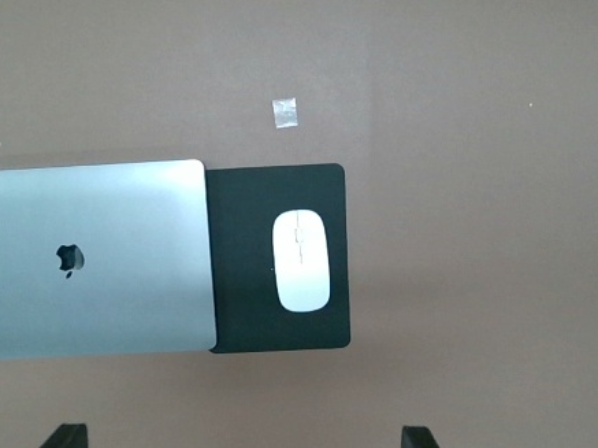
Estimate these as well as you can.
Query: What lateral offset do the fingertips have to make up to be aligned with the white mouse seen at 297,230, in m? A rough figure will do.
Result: I'd say 0.03 metres to the right.
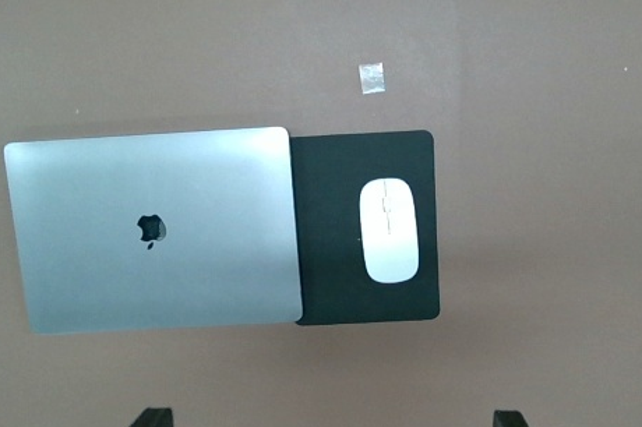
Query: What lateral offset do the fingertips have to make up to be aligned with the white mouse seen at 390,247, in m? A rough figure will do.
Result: I'd say 0.03 metres to the right.
